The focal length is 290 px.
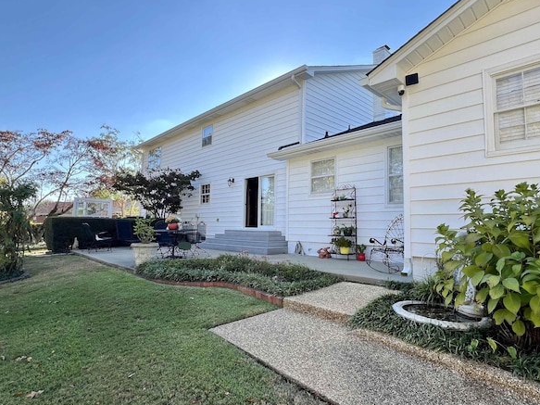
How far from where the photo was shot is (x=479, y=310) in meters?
2.63

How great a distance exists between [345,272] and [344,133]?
3673mm

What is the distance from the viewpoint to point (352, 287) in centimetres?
424

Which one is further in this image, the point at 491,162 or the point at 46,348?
the point at 491,162

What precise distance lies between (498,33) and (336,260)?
488 cm

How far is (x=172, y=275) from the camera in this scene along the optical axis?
5.36 metres

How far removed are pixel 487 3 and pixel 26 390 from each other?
251 inches

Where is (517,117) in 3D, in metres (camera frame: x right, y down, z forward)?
(3.16, -1.09, 3.55)

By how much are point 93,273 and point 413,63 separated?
738 centimetres

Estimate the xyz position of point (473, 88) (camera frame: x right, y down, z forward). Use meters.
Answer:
(2.82, -1.58, 3.87)

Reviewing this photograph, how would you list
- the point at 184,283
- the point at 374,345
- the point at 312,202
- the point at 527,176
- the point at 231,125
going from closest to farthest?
the point at 374,345 → the point at 527,176 → the point at 184,283 → the point at 312,202 → the point at 231,125

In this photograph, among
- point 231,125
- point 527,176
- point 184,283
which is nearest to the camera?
point 527,176

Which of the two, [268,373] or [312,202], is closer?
[268,373]

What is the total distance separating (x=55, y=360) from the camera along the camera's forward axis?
8.38ft

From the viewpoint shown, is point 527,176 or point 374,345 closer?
point 374,345

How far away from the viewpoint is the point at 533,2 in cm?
351

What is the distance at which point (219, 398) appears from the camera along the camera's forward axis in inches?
74.5

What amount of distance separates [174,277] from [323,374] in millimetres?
3840

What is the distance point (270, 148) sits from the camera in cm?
965

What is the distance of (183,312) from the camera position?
366 cm

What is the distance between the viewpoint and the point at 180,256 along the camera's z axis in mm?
7711

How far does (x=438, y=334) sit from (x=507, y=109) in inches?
121

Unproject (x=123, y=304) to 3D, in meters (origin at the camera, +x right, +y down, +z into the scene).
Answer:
(-2.03, 1.42, 4.04)
